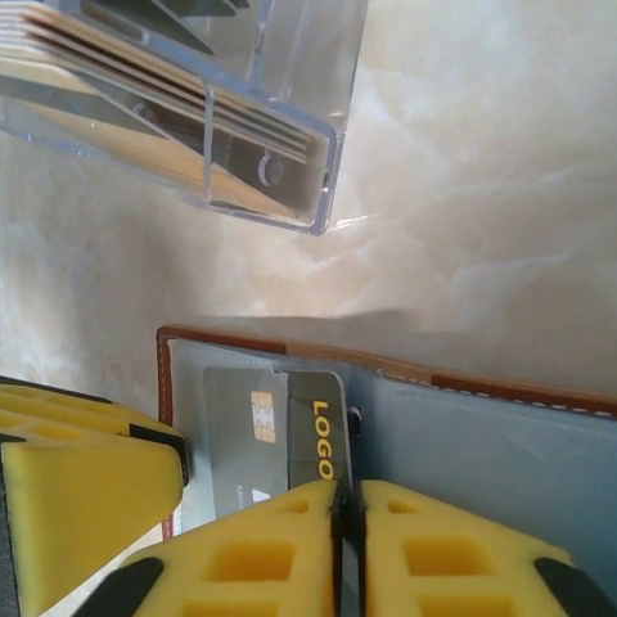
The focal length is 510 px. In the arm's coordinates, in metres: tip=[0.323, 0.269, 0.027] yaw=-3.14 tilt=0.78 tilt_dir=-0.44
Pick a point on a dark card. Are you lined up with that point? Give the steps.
Dark card: at (273, 431)
Spot straight below the gripper: (351, 504)
Offset right in the picture ≈ -0.018 m
Offset up in the picture ≈ 0.011 m
Picture right, in the arm's axes = (cos(yaw), sin(yaw)) = (cos(-3.14), sin(-3.14)) = (-1.000, -0.002)
Picture up, in the arm's axes = (-sin(yaw), cos(yaw)) = (0.002, -1.000)
Move = offset right * picture right + offset up * picture up = -0.018 * (-1.000, -0.002) + 0.011 * (0.002, -1.000) = (0.018, -0.011) m
New position = tip + move = (0.323, 0.269) + (0.018, -0.011) = (0.341, 0.258) m
Distance to move = sqrt(0.018^2 + (-0.011)^2) = 0.021 m
Lined up (within 0.02 m)? 0.021 >= 0.02, so no
